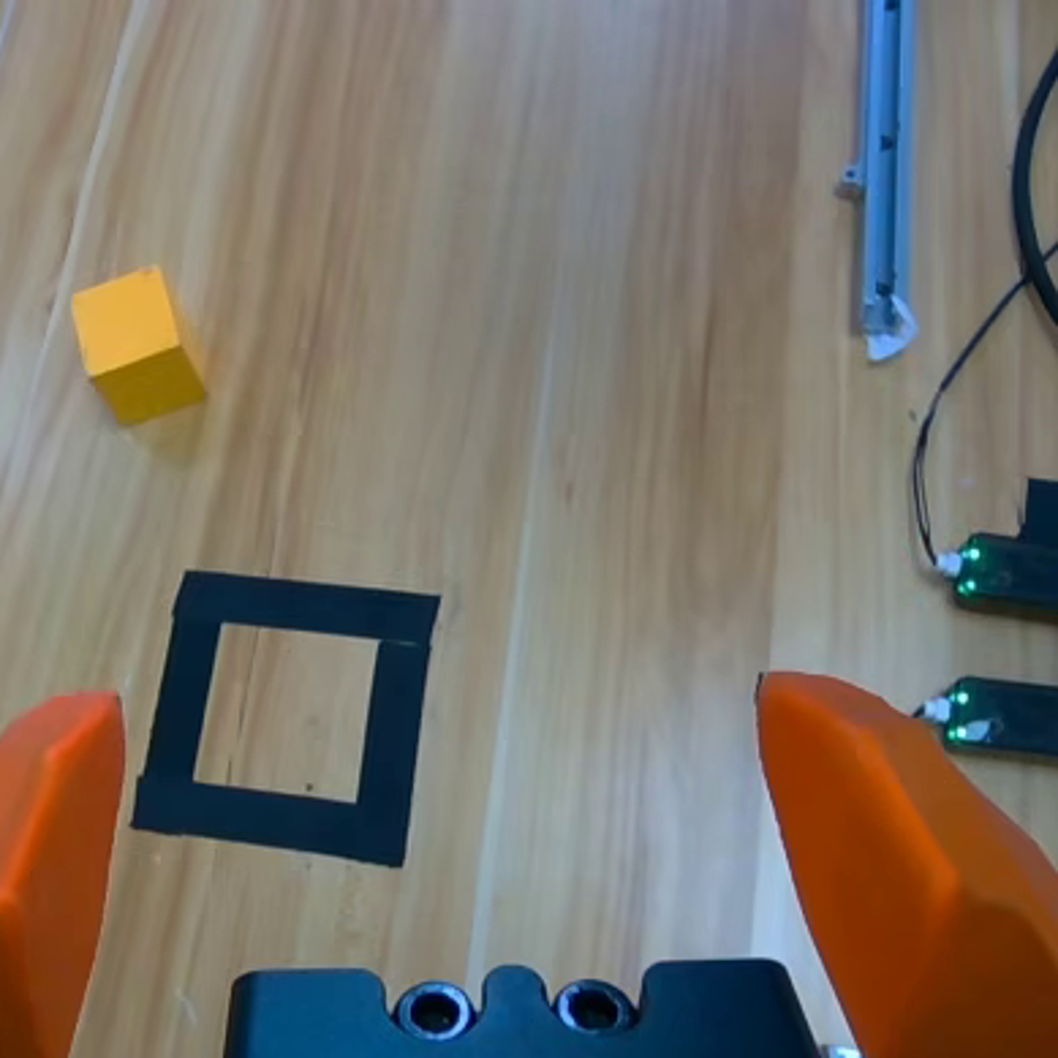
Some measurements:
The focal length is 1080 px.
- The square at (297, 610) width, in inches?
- Close to 4.0 inches.
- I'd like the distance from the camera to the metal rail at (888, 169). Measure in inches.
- Depth: 16.1 inches.
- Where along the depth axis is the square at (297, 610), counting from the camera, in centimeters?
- 41.0 centimeters, roughly.
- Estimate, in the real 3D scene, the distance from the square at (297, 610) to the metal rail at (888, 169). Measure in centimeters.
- The distance is about 28.4 centimeters.
